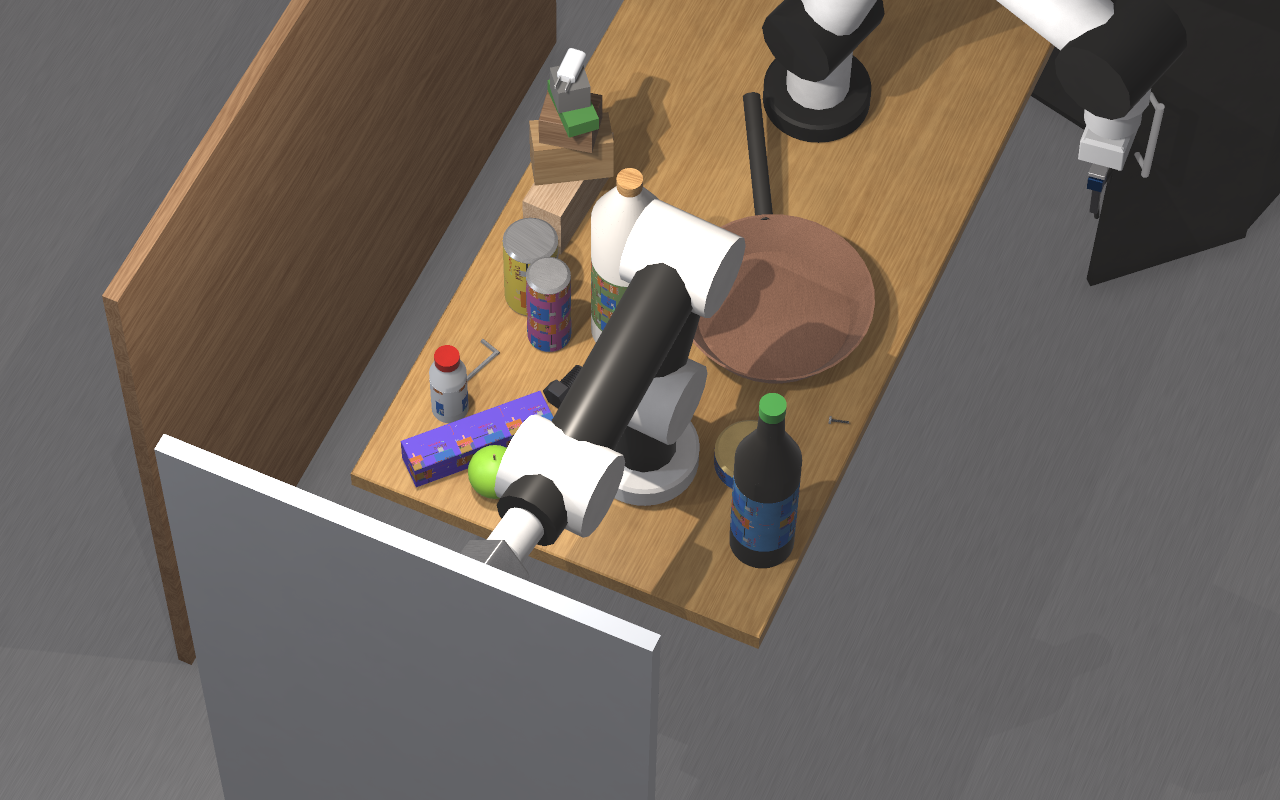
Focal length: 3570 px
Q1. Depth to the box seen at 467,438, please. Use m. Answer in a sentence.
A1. Measured from the camera, the box seen at 467,438 is 4.18 m away.

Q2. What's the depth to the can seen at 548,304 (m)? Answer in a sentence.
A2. The distance from the camera to the can seen at 548,304 is 4.20 m.

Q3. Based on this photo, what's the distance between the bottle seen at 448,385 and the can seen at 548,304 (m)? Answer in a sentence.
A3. In the real scene, the bottle seen at 448,385 and the can seen at 548,304 are separated by 0.15 m, point to point.

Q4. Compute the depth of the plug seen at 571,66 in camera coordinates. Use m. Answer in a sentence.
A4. Relative to the camera, the plug seen at 571,66 sits at a depth of 4.18 m.

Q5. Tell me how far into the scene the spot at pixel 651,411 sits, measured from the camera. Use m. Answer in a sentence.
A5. The image puts the spot at pixel 651,411 at a depth of 4.03 m.

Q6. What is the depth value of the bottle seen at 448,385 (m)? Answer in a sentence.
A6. The bottle seen at 448,385 is at a depth of 4.17 m.

